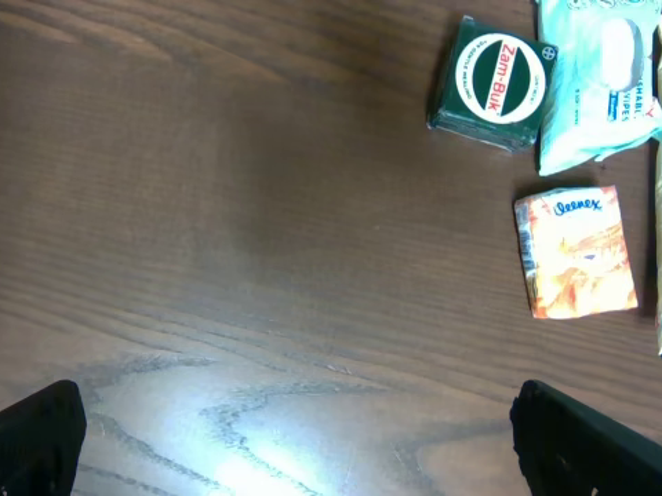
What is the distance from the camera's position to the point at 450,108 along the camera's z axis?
0.890 ft

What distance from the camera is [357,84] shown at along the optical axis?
0.959 ft

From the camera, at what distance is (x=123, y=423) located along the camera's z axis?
26.3cm

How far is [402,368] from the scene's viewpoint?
282mm

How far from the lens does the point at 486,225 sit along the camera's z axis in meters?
0.294

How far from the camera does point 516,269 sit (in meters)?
0.294

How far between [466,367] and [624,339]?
0.339ft

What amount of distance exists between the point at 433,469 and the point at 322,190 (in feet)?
0.610

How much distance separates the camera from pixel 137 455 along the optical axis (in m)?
0.262

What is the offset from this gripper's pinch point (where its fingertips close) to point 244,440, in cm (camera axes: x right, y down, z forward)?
(-4.4, 8.4, 17.5)

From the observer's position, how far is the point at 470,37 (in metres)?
0.275

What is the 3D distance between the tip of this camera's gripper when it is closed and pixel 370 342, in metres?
0.191

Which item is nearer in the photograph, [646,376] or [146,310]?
[146,310]

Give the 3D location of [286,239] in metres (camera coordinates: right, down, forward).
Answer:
(-0.029, -0.006, 0.281)

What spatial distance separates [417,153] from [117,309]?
0.698 ft

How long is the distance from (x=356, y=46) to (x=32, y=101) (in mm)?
212

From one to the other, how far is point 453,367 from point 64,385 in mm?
241

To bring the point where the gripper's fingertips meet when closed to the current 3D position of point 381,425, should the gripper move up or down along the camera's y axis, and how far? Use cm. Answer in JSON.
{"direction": "down", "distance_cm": 7.5}

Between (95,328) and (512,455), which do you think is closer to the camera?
(95,328)

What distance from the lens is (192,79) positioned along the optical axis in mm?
282

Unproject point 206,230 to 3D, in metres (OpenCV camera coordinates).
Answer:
(-0.078, -0.011, 0.276)

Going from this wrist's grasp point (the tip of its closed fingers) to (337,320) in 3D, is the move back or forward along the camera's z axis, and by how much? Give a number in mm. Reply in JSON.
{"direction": "forward", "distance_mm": 185}

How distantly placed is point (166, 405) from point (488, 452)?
7.92 inches

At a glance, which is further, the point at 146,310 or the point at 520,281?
the point at 520,281

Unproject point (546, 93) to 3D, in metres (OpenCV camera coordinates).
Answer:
(0.127, -0.092, 0.274)
